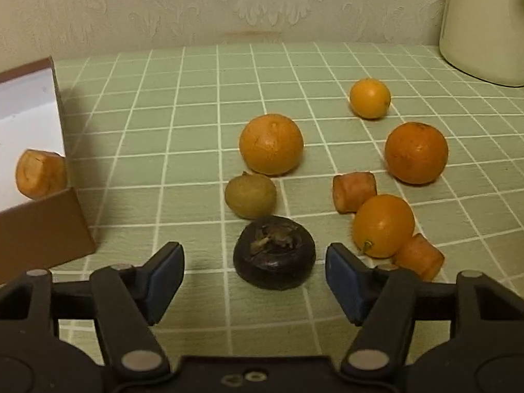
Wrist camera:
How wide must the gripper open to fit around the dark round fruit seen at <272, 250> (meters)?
It measures about 0.037 meters.

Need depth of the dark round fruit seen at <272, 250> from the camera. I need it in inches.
I'd say 6.8 inches.

